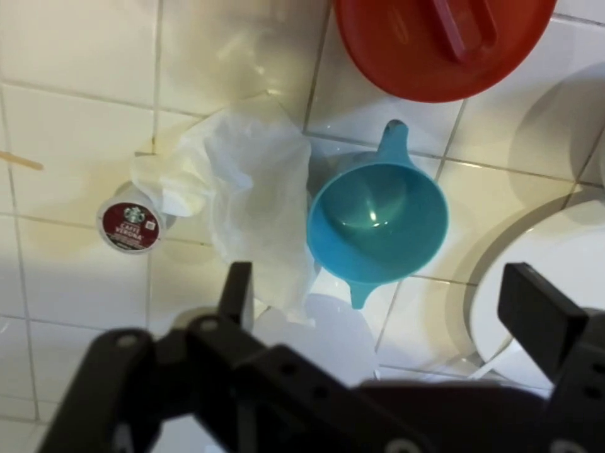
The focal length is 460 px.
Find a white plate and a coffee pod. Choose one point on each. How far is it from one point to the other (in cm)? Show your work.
White plate: pixel (587, 270), depth ~ 40.0 cm
Coffee pod: pixel (131, 226), depth ~ 33.6 cm
Offset across the image ~ 37.4 cm
Depth offset = 40.0 - 33.6 = 6.4 cm
Total distance = sqrt(offset across the image**2 + depth offset**2) = sqrt(37.4**2 + 6.4**2) = 37.9 cm
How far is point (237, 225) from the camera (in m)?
0.389
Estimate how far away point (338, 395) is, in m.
0.084
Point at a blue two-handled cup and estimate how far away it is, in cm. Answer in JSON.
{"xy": [379, 240], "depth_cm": 37.2}
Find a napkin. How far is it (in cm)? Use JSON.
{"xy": [265, 183], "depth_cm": 37.1}
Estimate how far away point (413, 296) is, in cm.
42.5
